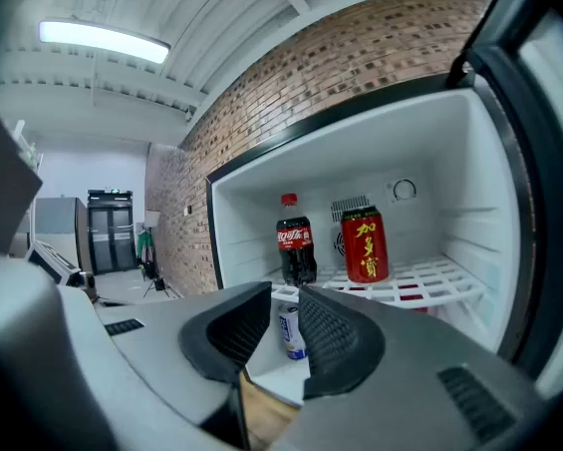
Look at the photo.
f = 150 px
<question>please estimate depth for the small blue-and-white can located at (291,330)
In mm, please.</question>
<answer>The depth is 284 millimetres.</answer>
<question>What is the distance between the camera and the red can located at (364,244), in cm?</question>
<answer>I'd say 18.8 centimetres.</answer>
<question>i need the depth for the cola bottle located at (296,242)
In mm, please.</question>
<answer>240 millimetres, roughly.</answer>
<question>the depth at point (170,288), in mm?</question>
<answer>Roughly 2764 millimetres.</answer>
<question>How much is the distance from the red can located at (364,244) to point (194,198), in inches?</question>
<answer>Somewhere around 68.3 inches.</answer>
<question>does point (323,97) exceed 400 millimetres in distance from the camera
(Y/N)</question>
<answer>Y</answer>
